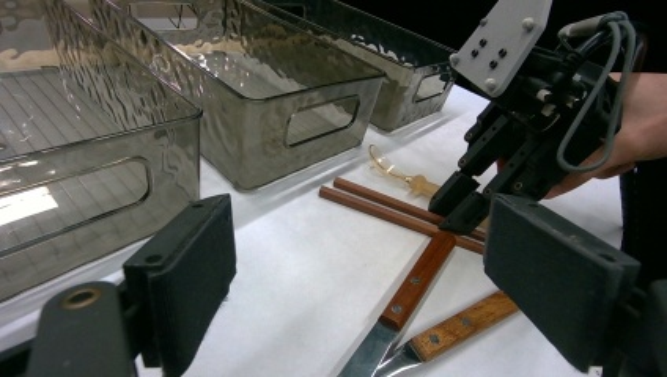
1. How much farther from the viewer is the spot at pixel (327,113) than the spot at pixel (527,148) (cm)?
15.5
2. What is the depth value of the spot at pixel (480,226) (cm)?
28.2
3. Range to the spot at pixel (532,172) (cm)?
21.2
